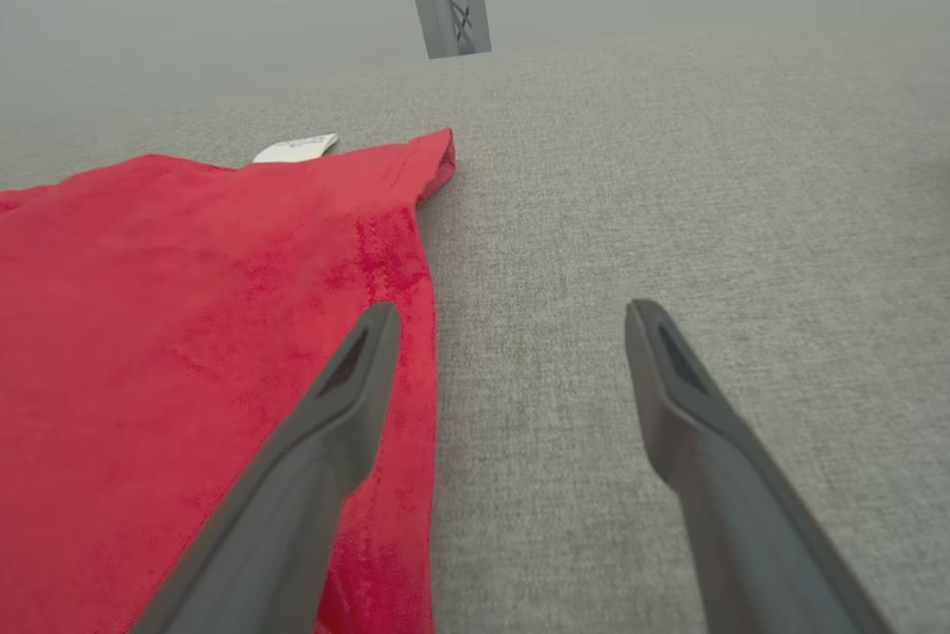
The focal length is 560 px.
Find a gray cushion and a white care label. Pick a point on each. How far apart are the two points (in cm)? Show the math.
Gray cushion: pixel (740, 174), depth: about 19.5 cm
White care label: pixel (305, 148), depth: about 23.1 cm
Gap in the image plane: about 16.5 cm
Depth gap = 23.1 - 19.5 = 3.6 cm
Straight-line distance = sqrt(gap in the image plane^2 + depth gap^2) = sqrt(16.5^2 + 3.6^2) = 16.9 cm
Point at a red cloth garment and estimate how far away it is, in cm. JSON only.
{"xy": [57, 345], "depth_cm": 16.3}
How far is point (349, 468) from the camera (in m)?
0.08
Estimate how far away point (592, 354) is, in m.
0.14
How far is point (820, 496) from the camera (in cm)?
11.4
